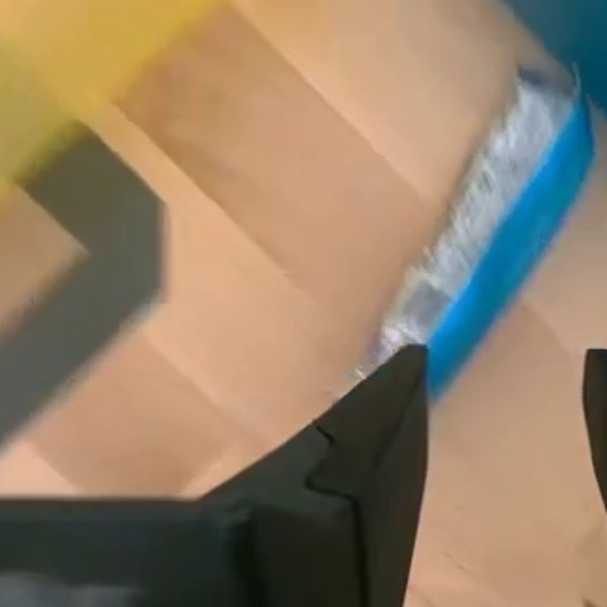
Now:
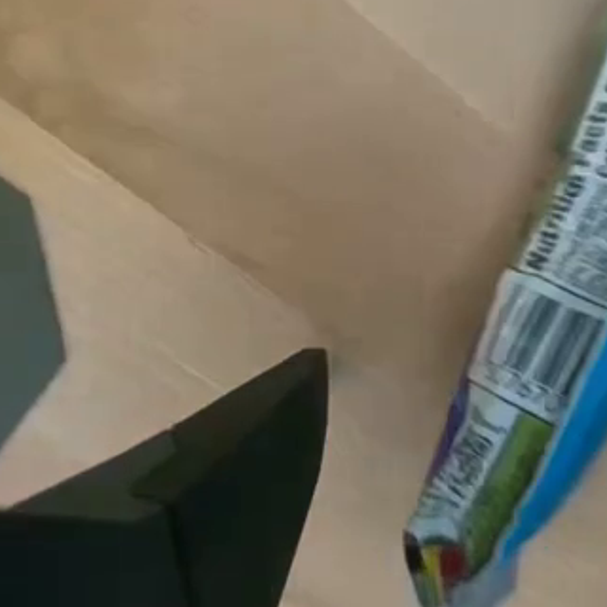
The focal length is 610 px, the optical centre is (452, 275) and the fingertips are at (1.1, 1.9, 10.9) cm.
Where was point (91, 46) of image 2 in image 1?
[214, 128]
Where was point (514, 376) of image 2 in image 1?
[406, 319]
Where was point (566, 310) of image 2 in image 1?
[441, 292]
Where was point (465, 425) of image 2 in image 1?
[382, 341]
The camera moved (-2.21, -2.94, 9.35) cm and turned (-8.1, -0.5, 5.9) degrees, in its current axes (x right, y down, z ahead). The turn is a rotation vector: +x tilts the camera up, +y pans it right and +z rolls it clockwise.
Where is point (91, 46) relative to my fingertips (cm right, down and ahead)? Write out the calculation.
Match in image 1: (214, 128)
Lens distortion: small
With the camera's turn undone = (214, 128) rotated by (8.1, 0.5, -5.9) degrees = (191, 60)
Parallax in x = 191 - 91 = 100 px
Pixels from centre = 191 - 452 = -261 px
Depth = (focal length * move right - pixels from centre * move ahead) / parallax = (610 * (-2.21) - (-261) * 9.35) / 100 = (-1348.1 - (-2440.35)) / 100 = 1092.25 / 100 = 10.9 cm
Right of the camera = (x - centre x) * depth / focal length = (91 - 452) * 10.9 / 610 = -6.5 cm
Down from the camera = (y - centre y) * depth / focal length = (46 - 275) * 10.9 / 610 = -4.1 cm
Offset = (right, down, depth) - fingertips = (-6.5, -4.1, 10.9) - (1.1, 1.9, 10.9) = (-7.6, -6.0, 0.0) cm
Between the fingers? no
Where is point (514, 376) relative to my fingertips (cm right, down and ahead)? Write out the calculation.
Match in image 1: (406, 319)
Lens distortion: small
With the camera's turn undone = (406, 319) rotated by (8.1, 0.5, -5.9) degrees = (412, 237)
Parallax in y = 237 - 376 = -139 px
Pixels from centre = 237 - 275 = -38 px
Depth = (focal length * move down - pixels from centre * move ahead) / parallax = (610 * (-2.94) - (-38) * 9.35) / (-139) = (-1793.4 - (-355.3)) / (-139) = -1438.1 / (-139) = 10.3 cm
Right of the camera = (x - centre x) * depth / focal length = (514 - 452) * 10.3 / 610 = 1.0 cm
Down from the camera = (y - centre y) * depth / focal length = (376 - 275) * 10.3 / 610 = 1.7 cm
Offset = (right, down, depth) - fingertips = (1.0, 1.7, 10.3) - (1.1, 1.9, 10.9) = (-0.1, -0.2, -0.6) cm
Between the fingers? yes
